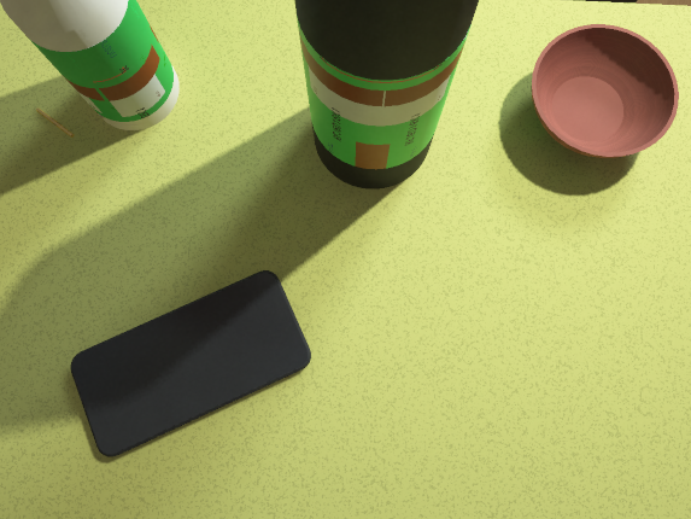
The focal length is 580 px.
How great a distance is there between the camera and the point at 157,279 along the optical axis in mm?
412

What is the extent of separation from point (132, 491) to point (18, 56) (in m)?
0.340

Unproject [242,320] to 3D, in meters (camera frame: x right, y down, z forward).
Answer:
(-0.070, 0.042, 0.398)

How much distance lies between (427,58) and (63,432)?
333mm

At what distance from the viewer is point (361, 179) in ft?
1.341

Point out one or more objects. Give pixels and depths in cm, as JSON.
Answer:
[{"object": "bowl", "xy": [604, 91], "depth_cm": 43.7}, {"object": "phone", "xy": [188, 362], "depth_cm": 39.2}]

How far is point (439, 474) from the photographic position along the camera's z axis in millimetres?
383

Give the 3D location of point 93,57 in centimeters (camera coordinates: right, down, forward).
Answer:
(-15.0, -12.0, 34.3)

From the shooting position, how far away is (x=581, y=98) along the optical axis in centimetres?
43.6

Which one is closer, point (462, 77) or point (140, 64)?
point (140, 64)

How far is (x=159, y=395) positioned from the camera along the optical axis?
38.7 cm

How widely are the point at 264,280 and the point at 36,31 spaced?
0.200 meters

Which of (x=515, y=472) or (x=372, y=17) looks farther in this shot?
(x=515, y=472)

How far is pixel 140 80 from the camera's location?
386 mm

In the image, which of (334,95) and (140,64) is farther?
(140,64)

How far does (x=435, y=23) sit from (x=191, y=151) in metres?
0.248

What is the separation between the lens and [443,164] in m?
0.430

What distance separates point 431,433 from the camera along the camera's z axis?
38.9 centimetres
